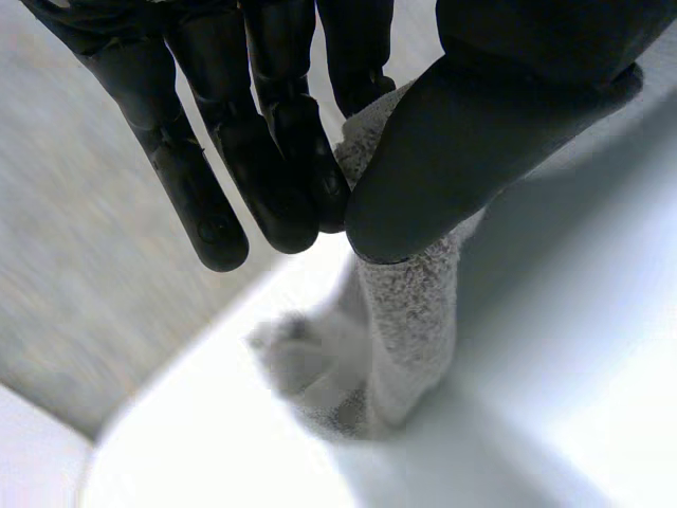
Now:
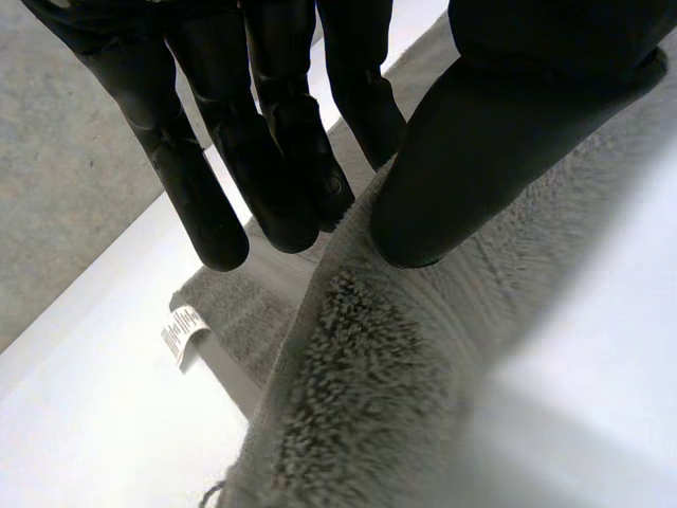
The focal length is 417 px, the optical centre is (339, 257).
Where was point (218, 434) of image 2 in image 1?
out of view
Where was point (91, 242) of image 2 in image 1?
[221, 297]
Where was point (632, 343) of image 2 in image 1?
out of view
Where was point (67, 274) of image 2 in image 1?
[196, 327]
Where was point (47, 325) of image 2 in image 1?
[173, 381]
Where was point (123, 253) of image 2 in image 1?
[251, 313]
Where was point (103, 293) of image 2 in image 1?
[229, 358]
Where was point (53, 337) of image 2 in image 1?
[178, 397]
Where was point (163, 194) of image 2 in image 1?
hidden
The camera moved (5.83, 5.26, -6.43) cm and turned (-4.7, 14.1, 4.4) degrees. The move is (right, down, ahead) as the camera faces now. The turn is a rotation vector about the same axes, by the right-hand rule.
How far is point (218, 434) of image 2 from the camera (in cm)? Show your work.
In image 1: out of view, so can't triangulate
Depth by eye ≈ 30.1 cm
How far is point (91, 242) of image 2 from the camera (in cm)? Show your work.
In image 1: (221, 297)
Lens distortion: small
With the camera's turn undone = (221, 297) rotated by (4.7, -14.1, -4.4) degrees = (103, 279)
Parallax in y = 279 - 242 = 37 px
Pixels from centre = 279 - 257 = 22 px
Depth = (focal length * move down - pixels from centre * move ahead) / parallax = (417 * 5.26 - 22 * (-6.43)) / 37 = (2193.42 - (-141.46)) / 37 = 2334.88 / 37 = 63.1 cm
